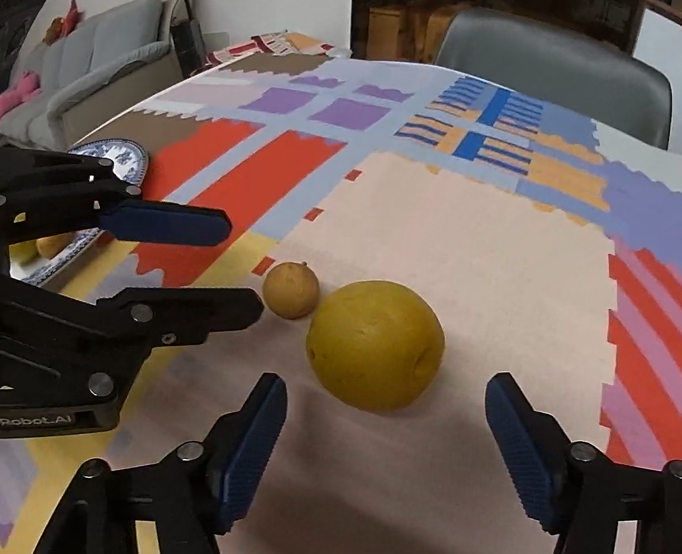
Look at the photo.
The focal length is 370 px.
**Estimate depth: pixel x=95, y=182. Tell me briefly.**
It's roughly 0.126 m from the lens.

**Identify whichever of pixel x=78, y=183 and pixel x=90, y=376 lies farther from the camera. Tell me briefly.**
Farther: pixel x=78, y=183

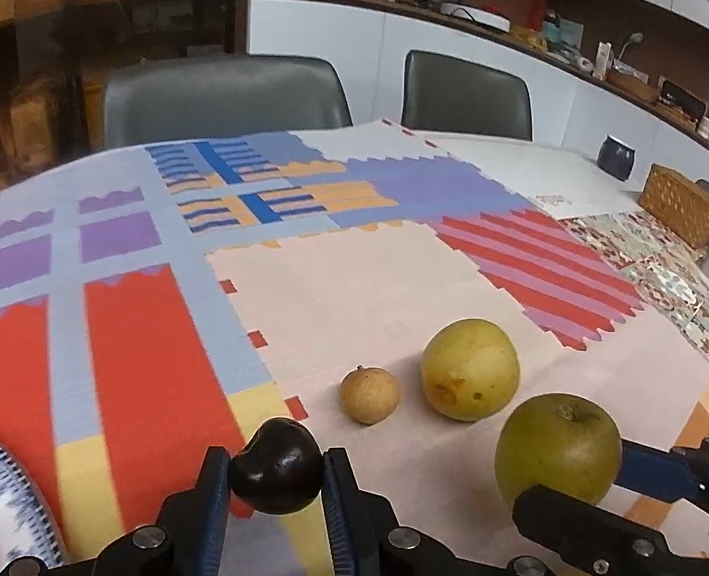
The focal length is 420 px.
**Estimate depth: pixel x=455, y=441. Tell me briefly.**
It's roughly 0.189 m from the lens.

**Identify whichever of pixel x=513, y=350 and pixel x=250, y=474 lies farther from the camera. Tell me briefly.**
Farther: pixel x=513, y=350

